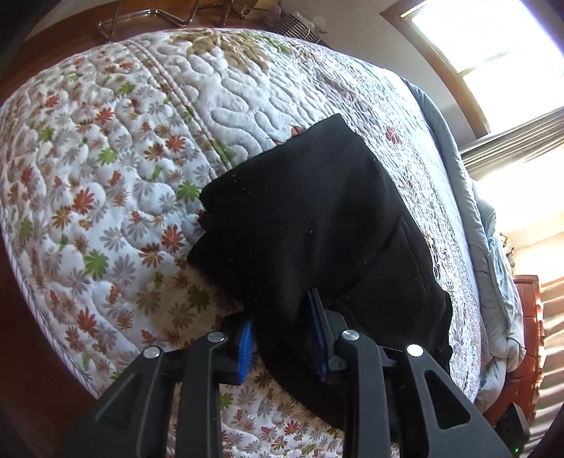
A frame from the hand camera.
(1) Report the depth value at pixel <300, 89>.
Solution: ~208mm.
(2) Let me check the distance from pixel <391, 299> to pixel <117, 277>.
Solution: ~173mm.
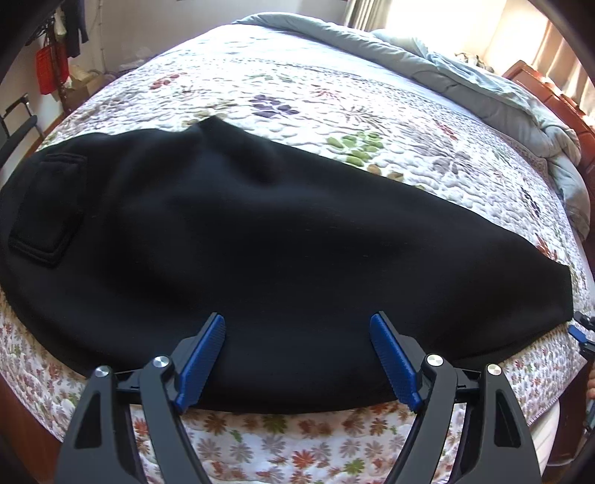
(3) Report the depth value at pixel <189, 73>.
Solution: ~324mm.
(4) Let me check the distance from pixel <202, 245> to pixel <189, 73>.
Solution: ~451mm.
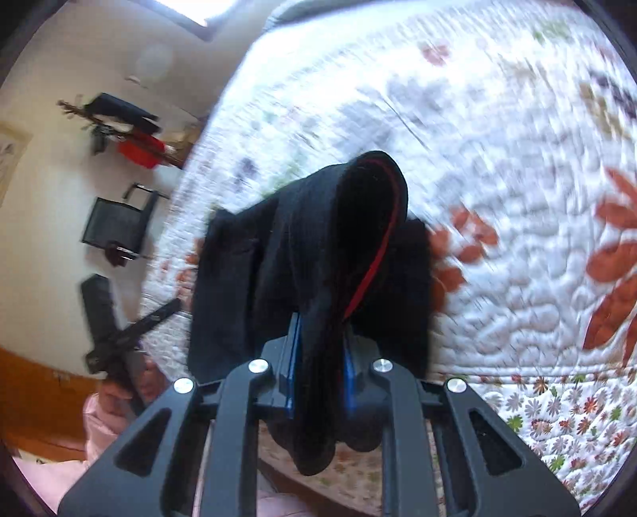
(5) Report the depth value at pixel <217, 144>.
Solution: ~581mm.
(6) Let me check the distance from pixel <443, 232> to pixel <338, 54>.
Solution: ~516mm.
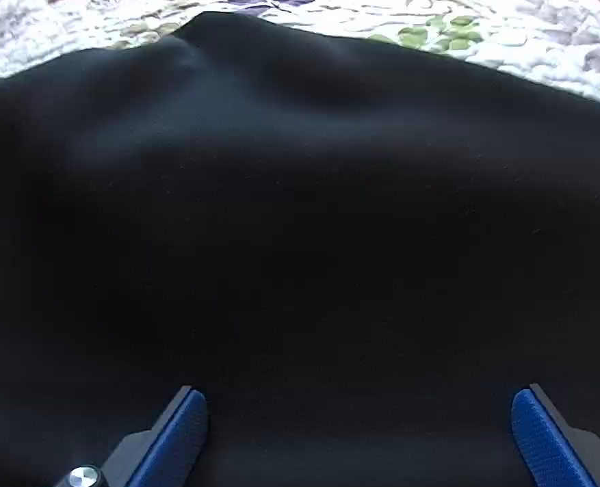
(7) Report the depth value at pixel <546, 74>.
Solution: ~208mm.
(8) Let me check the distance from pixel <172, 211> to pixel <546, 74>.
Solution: ~224mm.
